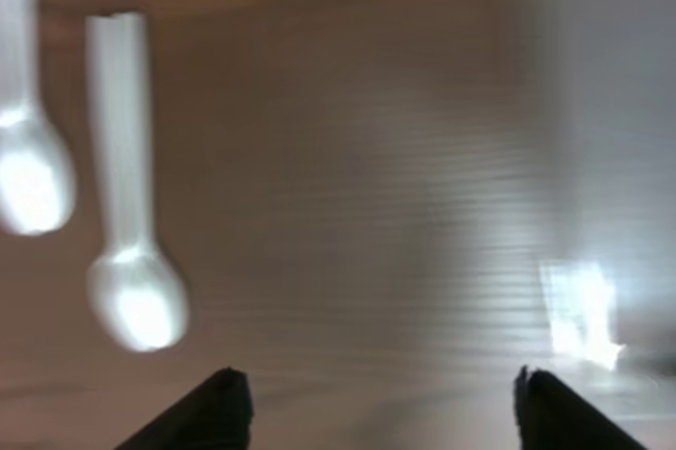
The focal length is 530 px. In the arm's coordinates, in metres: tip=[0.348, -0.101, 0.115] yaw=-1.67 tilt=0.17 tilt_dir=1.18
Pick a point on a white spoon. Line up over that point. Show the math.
White spoon: pixel (22, 171)
Going straight down, the gripper lands at: (427, 173)
Gap right in the picture: about -0.183 m
Gap up in the picture: about -0.010 m
Picture right, in the arm's axes = (cos(yaw), sin(yaw)) = (cos(-1.67), sin(-1.67)) = (-0.099, -0.995)
Picture up, in the arm's axes = (-sin(yaw), cos(yaw)) = (0.995, -0.099)
Move = gap right * picture right + gap up * picture up = -0.183 * (-0.099, -0.995) + (-0.010) * (0.995, -0.099) = (0.008, 0.183) m
Target = tip + move = (0.348, -0.101) + (0.008, 0.183) = (0.356, 0.082) m
Distance to move = sqrt(0.008^2 + 0.183^2) = 0.183 m
Lined up before the move (within 0.02 m)? 0.183 >= 0.02, so no
